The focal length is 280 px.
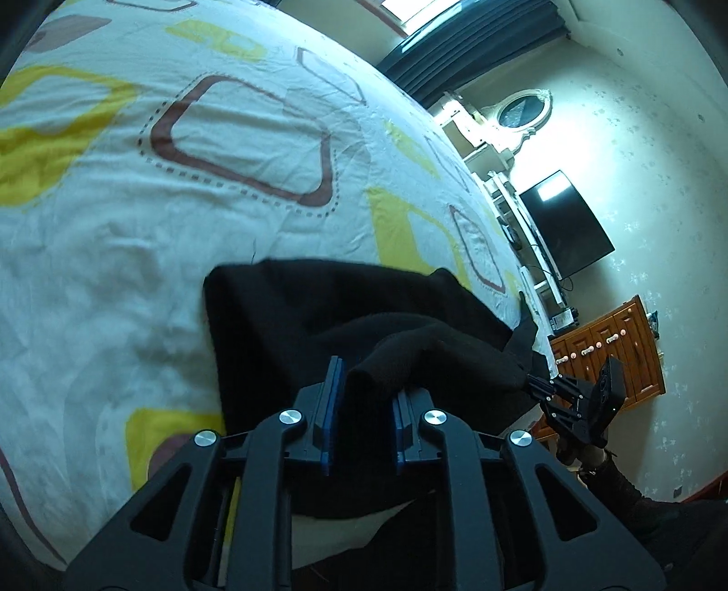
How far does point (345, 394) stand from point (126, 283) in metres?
0.139

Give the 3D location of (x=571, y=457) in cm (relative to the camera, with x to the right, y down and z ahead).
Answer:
(32.6, 25.6, 28.9)

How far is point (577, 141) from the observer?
1.740 m

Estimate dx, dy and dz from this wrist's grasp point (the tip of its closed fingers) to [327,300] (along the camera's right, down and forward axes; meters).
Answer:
(-0.024, -0.030, 0.061)

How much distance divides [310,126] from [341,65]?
2.058 ft

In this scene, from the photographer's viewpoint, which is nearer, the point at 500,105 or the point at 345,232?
the point at 345,232

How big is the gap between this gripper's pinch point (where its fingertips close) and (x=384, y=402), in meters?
0.037

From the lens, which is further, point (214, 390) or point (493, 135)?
point (493, 135)

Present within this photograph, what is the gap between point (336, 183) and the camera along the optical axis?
319 millimetres

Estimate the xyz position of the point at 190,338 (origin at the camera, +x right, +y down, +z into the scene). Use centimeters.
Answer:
(-9.9, 2.6, 13.8)

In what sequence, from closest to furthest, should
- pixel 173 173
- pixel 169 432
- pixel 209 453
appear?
pixel 209 453 < pixel 169 432 < pixel 173 173

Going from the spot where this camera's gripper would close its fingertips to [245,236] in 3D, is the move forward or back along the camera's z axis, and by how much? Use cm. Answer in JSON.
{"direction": "forward", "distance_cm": 6.6}

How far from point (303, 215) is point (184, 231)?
0.118m

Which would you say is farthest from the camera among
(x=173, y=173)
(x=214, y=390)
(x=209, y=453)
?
(x=173, y=173)

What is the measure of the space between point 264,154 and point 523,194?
240.4 centimetres

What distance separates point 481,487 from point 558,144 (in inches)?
117.70

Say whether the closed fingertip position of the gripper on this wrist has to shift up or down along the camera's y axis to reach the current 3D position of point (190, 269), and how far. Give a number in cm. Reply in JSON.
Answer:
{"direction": "up", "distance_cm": 5.0}

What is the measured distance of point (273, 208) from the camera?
0.755ft

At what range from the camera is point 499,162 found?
2.206m

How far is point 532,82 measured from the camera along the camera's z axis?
2088 millimetres

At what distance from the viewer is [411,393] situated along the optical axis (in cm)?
9.6

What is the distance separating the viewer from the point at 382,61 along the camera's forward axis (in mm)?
2198

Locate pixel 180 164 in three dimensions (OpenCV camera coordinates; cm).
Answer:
(-15.0, -10.7, 17.6)

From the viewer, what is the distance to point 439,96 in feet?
8.483

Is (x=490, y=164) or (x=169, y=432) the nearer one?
(x=169, y=432)

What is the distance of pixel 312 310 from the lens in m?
0.178
